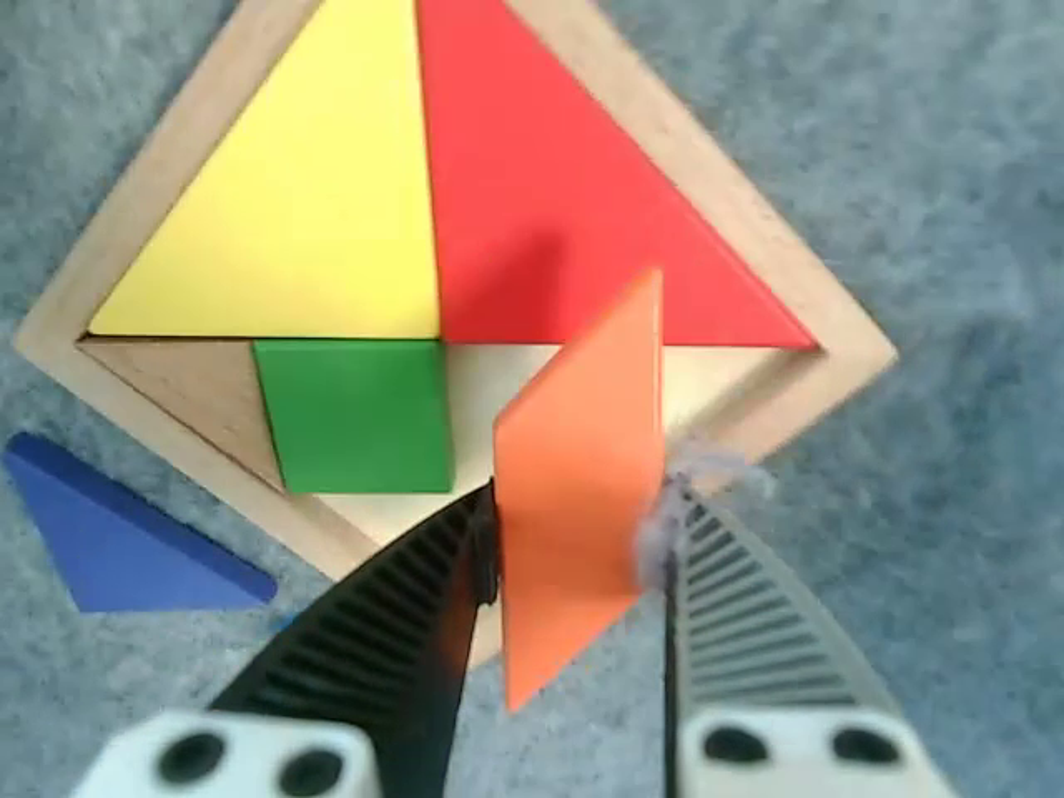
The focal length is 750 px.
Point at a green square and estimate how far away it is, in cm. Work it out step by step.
Position in the image: (353, 418)
Edges: (266, 416), (448, 416)
Apparent span = 448 − 266 = 182 px
Physical span ≈ 3.6 cm
Depth = focal length × physical span ÷ apparent span = 750 × 3.6 ÷ 182 = 14.8 cm
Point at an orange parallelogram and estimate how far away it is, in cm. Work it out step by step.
Position in the image: (581, 482)
Edges: (495, 490), (659, 488)
Apparent span = √((659 − 495)² + (490 − 488)²) = 164 px
Physical span ≈ 2.5 cm
Depth = focal length × physical span ÷ apparent span = 750 × 2.5 ÷ 164 = 11.4 cm
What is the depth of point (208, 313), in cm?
14.2
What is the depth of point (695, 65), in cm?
12.7
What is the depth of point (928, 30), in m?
0.123
